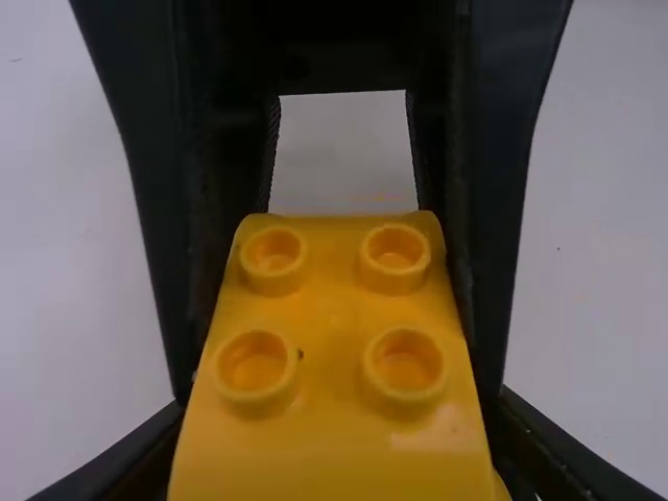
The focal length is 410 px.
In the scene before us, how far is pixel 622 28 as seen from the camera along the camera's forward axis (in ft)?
0.79

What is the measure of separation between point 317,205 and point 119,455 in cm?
10.5

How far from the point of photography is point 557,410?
0.10 m

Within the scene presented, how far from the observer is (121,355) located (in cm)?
11.5

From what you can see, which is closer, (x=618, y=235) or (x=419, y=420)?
(x=419, y=420)

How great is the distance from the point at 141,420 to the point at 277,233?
0.07m

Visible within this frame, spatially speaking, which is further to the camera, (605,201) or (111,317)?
(605,201)

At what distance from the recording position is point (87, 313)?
0.406ft

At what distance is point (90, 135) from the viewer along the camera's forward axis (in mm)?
183

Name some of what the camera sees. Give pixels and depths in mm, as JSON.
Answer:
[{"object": "yellow block", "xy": [334, 346], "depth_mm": 64}]

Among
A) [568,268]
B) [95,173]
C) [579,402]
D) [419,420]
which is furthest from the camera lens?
[95,173]

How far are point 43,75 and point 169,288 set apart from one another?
9.13 inches

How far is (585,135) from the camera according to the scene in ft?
0.57

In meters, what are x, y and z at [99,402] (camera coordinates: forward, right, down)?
(0.107, -0.064, 0.039)

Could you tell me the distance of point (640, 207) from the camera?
0.15m

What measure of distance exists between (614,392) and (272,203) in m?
0.12

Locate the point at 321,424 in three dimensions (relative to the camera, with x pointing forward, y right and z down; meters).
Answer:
(0.056, -0.003, 0.023)

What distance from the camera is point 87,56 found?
231mm
